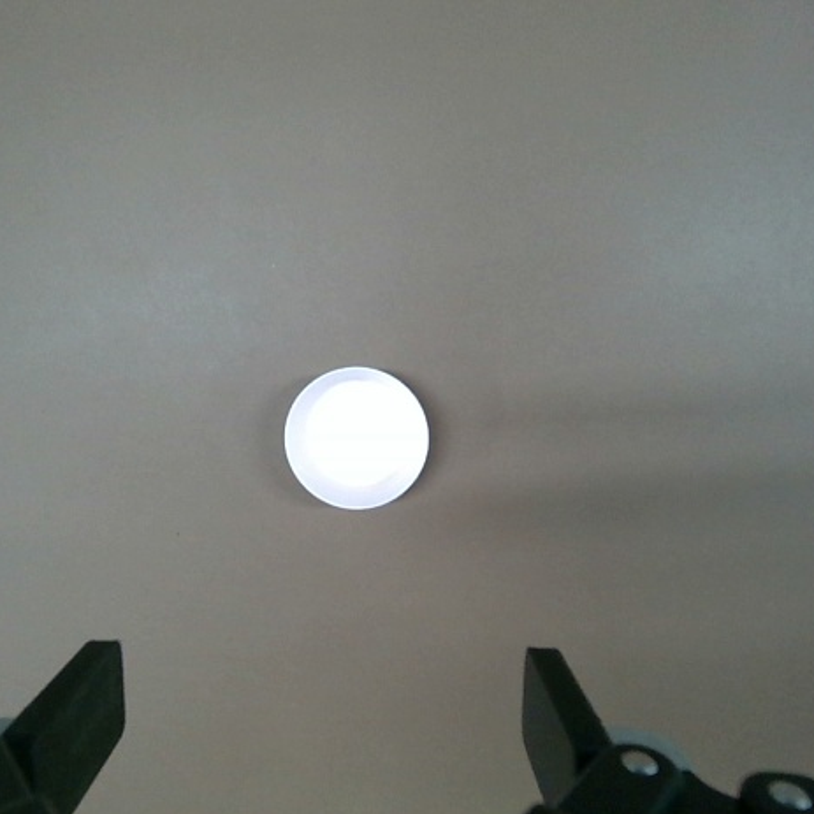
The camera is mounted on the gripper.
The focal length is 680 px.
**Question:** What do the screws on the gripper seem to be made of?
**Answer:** They seem to be made of shiny metal.

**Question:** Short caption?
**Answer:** Round white object on a plain surface

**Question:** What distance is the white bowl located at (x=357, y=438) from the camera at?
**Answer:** About 0.604 m.

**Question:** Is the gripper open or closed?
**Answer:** The gripper is open, with its two fingers wide apart.

